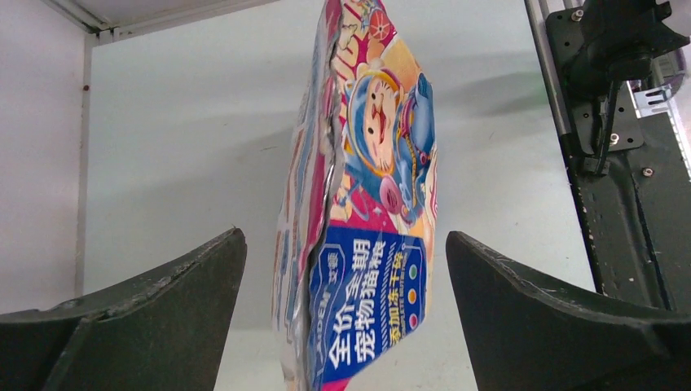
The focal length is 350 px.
(1) distance camera pixel 310,147
A) 398 mm B) 814 mm C) 95 mm D) 195 mm
Solution: D
(2) Please report the distance between the lens and pixel 673,109.
A) 422 mm B) 869 mm
Solution: A
(3) what depth is pixel 591,343 at
A) 60 mm B) 92 mm
Solution: A
(4) Measure how far pixel 310,147 and pixel 400,103 are from each other.
A) 131 mm B) 570 mm C) 273 mm
Solution: A
(5) distance from pixel 673,109 to pixel 204,141?
A) 244 mm B) 628 mm C) 391 mm
Solution: B
(6) Checking: how far is pixel 417,230 from my camera right now?
A) 615 mm B) 302 mm C) 2553 mm D) 1253 mm
Solution: B
(7) More than 350 mm between the camera and pixel 205,28?
A) No B) Yes
Solution: B
